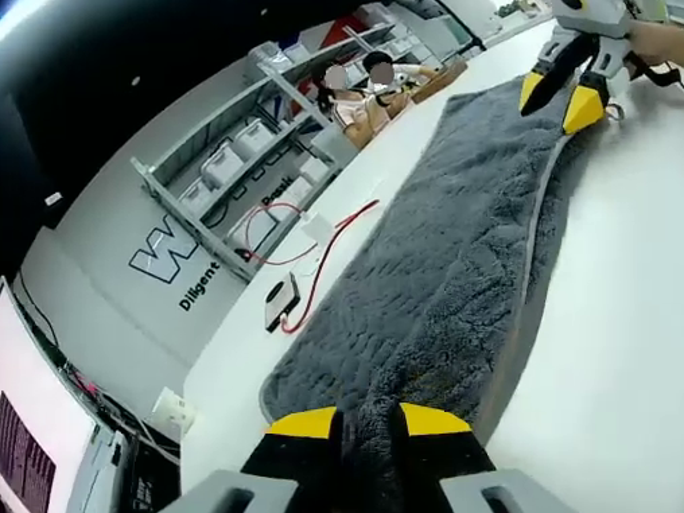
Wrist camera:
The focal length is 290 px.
measured depth of pixel (321, 372)	0.24 meters
measured distance pixel (321, 372) to pixel (152, 221)	2.68 meters
distance from camera to pixel (182, 296)	2.28 meters
